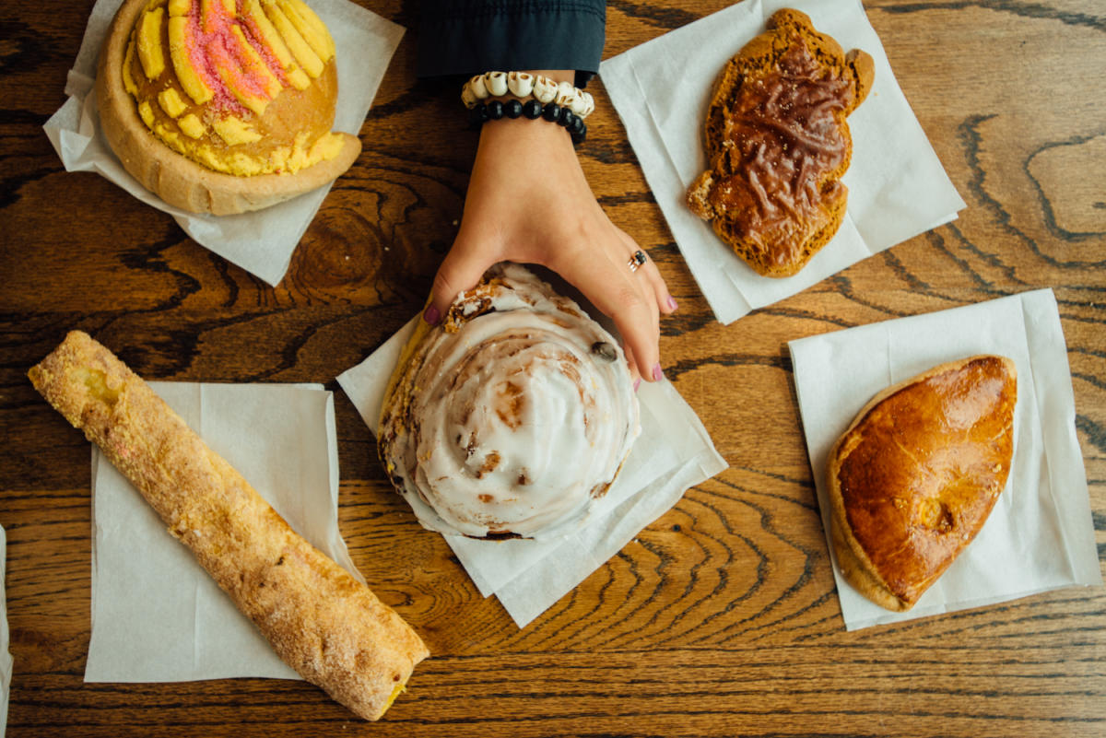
What's the camera depth reading for the bear-shaped pastry at (780, 144), in cm?
43 centimetres
The black beaded bracelet at (530, 114): more than 70 centimetres from the lens or not?
no
What is the range offset of the spot at pixel (1024, 178) behind the cinnamon roll at (508, 411), in cm?
8 centimetres
The white beaded bracelet at (526, 90): more than 60 centimetres from the lens or not?
no
For this image, determine the depth of the spot at pixel (881, 247). (Unit: cm)
44 centimetres
Give me the range from the camera to the spot at pixel (492, 46). (Unit: cm)
40 centimetres
How far is the spot at pixel (735, 23) from me, looking through this camera, in cm?
44 centimetres
